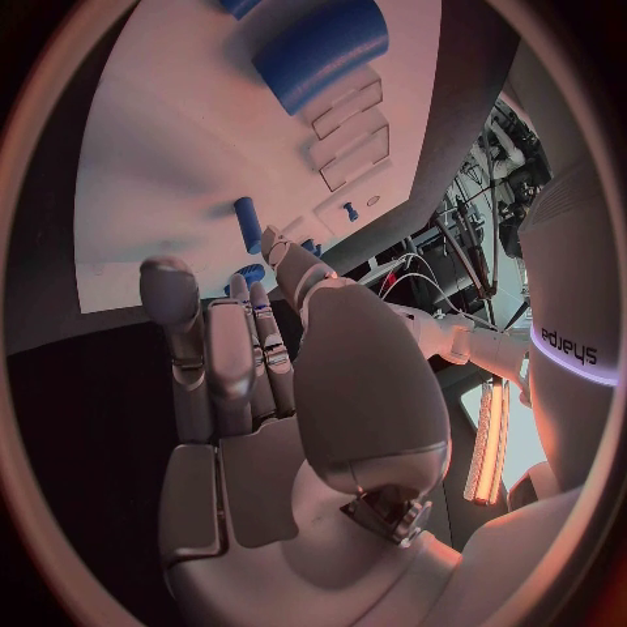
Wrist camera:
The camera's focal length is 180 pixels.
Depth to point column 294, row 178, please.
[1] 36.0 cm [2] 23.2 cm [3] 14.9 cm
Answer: 3
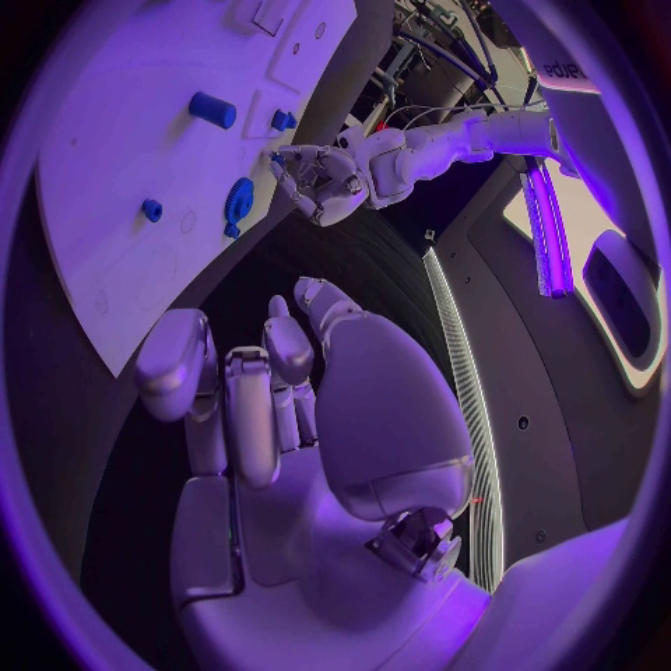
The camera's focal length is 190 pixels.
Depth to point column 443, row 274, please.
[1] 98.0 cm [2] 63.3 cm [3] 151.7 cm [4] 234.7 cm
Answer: 4
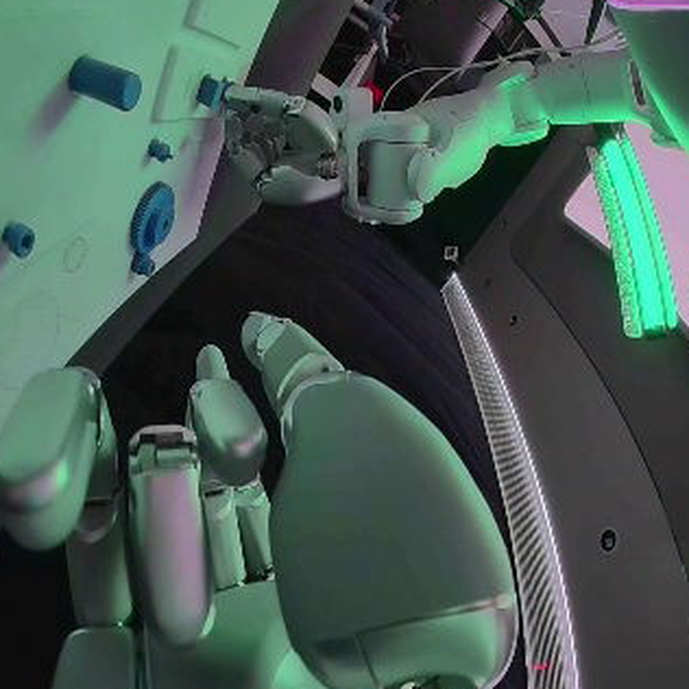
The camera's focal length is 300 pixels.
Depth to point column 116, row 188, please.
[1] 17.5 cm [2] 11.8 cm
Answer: 1
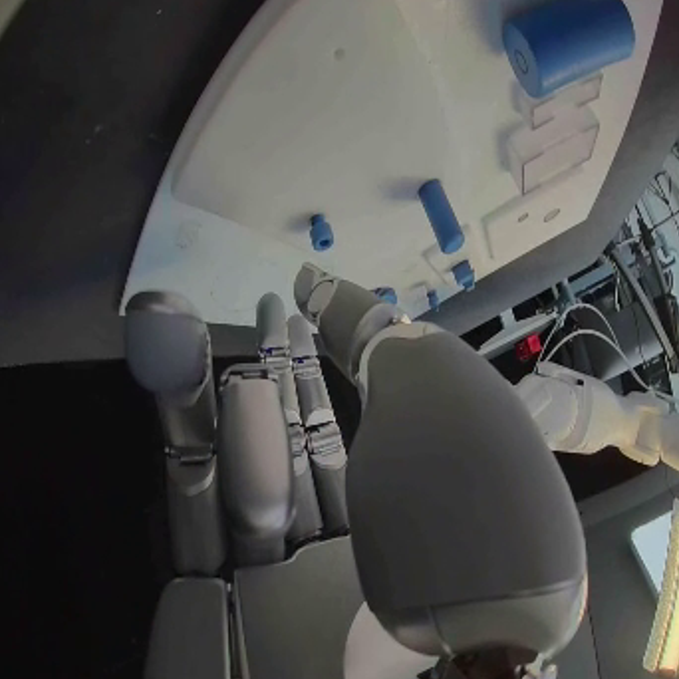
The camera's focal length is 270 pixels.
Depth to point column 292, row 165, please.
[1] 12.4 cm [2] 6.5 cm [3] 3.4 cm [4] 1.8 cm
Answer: 1
